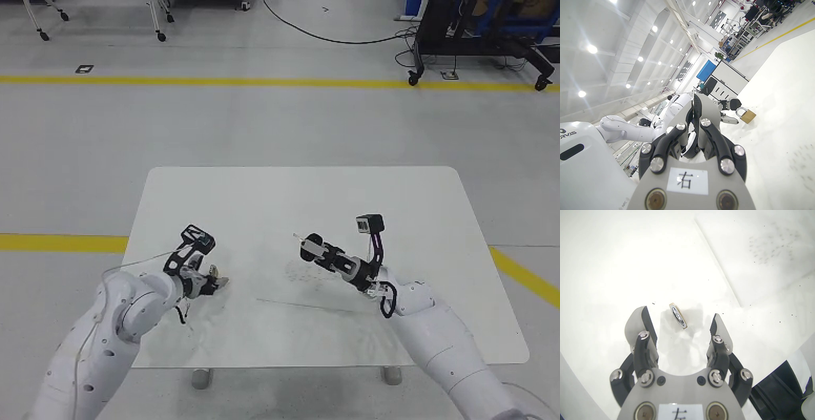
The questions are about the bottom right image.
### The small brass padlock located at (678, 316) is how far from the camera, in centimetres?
around 15.0 cm

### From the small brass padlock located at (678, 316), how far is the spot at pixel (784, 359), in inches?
around 10.0 in

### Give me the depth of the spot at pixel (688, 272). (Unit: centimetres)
around 18.0 cm

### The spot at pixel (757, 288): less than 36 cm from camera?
yes

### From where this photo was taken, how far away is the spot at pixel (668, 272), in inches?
around 7.1 in

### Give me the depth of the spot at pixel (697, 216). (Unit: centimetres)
around 17.7 cm

